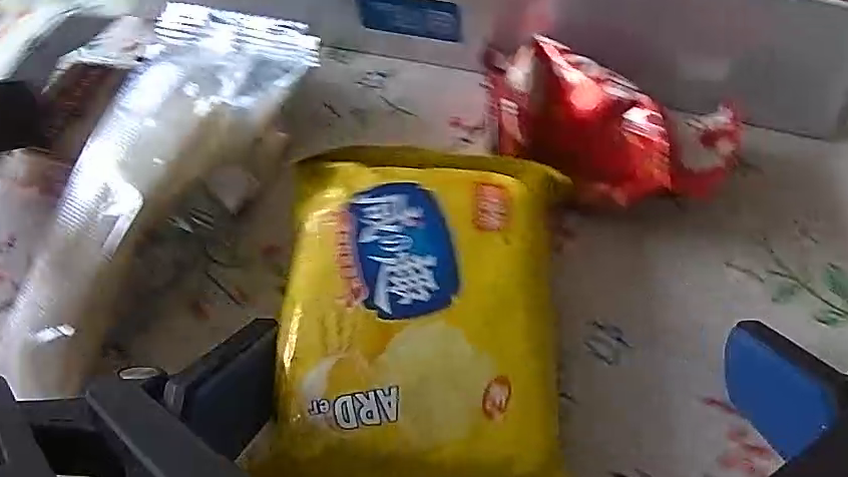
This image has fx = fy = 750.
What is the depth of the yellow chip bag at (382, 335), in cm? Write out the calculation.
Actual span ≈ 5.2 cm
Edge pixels: (278, 325), (557, 352)
Span in pixels = √((557 - 278)² + (352 - 325)²) = 280 px
Distance = focal length × actual span / span in pixels = 750 × 5.2 / 280 = 13.9 cm
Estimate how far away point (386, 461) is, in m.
0.11
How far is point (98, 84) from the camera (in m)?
0.17
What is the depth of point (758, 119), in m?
0.20
